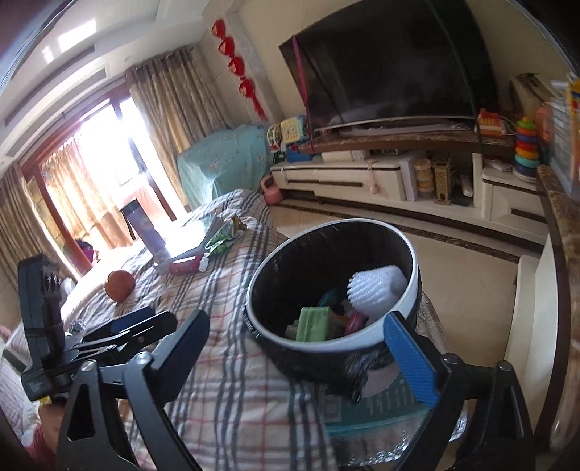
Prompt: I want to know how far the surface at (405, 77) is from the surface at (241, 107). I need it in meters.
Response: 1.928 m

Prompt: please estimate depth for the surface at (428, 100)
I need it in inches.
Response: 28.5 in

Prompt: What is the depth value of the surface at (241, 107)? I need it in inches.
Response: 82.3 in

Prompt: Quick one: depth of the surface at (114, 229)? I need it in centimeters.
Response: 283.1 cm

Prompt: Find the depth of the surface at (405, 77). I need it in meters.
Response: 0.722 m

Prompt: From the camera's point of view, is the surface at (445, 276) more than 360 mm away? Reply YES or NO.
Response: YES

